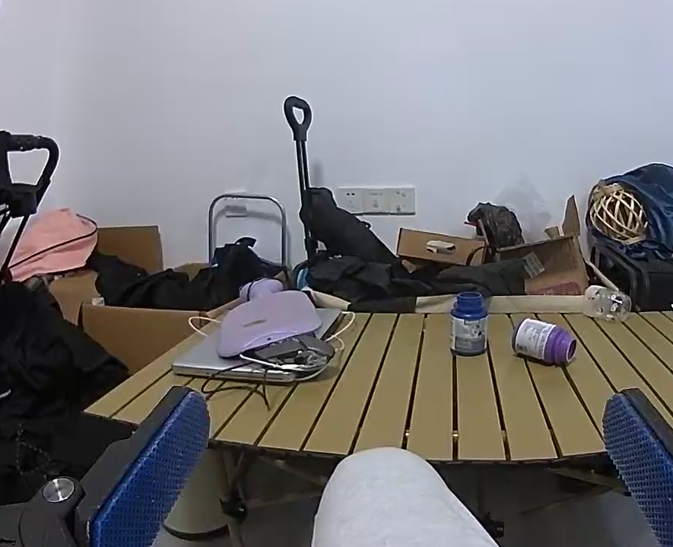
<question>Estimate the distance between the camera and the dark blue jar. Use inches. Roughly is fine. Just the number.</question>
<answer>29</answer>
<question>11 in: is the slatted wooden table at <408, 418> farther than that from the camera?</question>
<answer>Yes.</answer>
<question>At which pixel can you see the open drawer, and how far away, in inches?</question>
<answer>Not visible.</answer>
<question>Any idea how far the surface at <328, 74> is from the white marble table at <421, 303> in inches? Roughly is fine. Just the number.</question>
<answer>No white marble table in this image.</answer>
